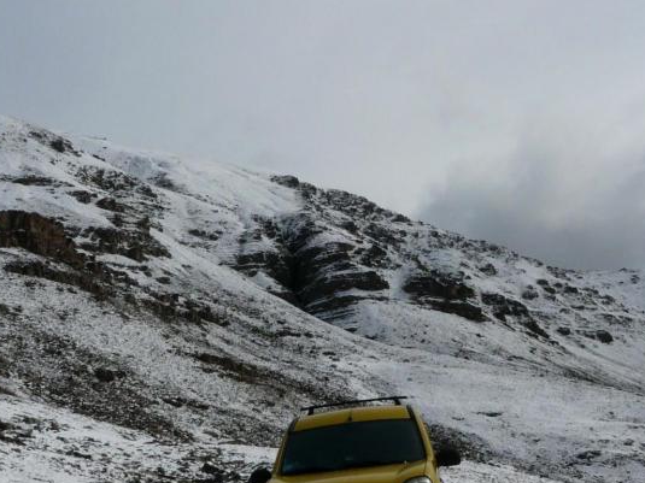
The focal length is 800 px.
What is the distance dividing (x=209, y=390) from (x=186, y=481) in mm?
26880

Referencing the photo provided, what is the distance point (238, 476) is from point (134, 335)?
35526mm

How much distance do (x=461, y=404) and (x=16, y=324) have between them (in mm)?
31340

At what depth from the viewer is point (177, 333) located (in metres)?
66.4

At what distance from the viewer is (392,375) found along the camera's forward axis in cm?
7010

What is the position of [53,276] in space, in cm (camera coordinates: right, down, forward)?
(-2290, 302, 6955)

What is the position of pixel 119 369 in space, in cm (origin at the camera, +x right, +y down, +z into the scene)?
(-1213, 771, 4879)

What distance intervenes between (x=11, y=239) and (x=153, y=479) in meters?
62.5

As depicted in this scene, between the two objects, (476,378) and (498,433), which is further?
(476,378)

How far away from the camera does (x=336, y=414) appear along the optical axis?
10669mm

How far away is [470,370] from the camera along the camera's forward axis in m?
73.1

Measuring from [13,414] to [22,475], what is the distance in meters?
7.07

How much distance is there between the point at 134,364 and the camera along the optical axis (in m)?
51.2

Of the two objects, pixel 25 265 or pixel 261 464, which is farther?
pixel 25 265

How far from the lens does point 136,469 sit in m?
23.3

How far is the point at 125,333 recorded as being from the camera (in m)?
58.1

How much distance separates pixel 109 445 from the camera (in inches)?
1004

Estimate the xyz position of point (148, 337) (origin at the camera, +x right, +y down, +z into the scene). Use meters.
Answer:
(-12.55, 7.03, 58.81)

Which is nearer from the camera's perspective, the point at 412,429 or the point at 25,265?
the point at 412,429

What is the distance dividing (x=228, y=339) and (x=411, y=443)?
63.5 m

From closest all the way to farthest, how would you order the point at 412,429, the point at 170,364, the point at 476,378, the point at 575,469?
the point at 412,429
the point at 575,469
the point at 170,364
the point at 476,378

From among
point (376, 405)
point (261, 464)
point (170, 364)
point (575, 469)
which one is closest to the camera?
point (376, 405)

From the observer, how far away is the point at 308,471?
998 cm
